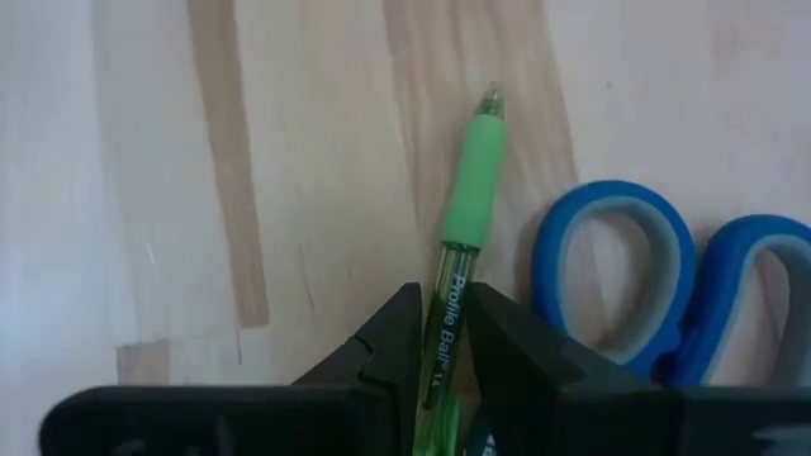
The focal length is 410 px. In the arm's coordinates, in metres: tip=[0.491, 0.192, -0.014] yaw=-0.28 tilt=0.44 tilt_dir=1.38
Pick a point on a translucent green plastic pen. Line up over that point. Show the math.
Translucent green plastic pen: pixel (459, 241)
Going straight down, the gripper lands at: (447, 300)
Offset right in the picture ≈ 0.002 m
Offset up in the picture ≈ 0.014 m
Picture right, in the arm's axes = (cos(yaw), sin(yaw)) = (cos(-0.28), sin(-0.28)) = (0.961, -0.276)
Picture up, in the arm's axes = (-sin(yaw), cos(yaw)) = (0.276, 0.961)
Move = offset right · picture right + offset up · picture up = 0.002 · (0.961, -0.276) + 0.014 · (0.276, 0.961) = (0.006, 0.013) m
Goal = tip + move = (0.491, 0.192) + (0.006, 0.013) = (0.497, 0.205) m
Length of the move = √(0.006² + 0.013²) = 0.014 m
Lined up to begin with (within 0.02 m)? 0.014 < 0.02, so yes
